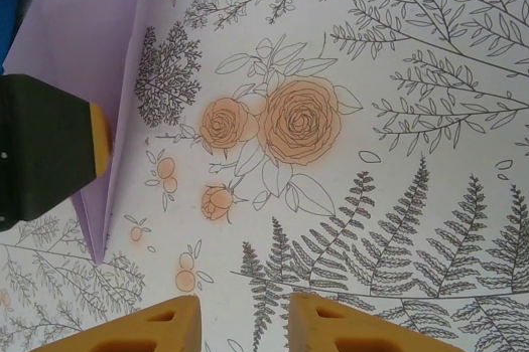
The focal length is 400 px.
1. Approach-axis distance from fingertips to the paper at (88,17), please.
8.1 inches ahead.
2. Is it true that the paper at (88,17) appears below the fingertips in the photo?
No.
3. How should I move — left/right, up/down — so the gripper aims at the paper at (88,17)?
Go 4.0 inches to the left and 1.9 inches up.
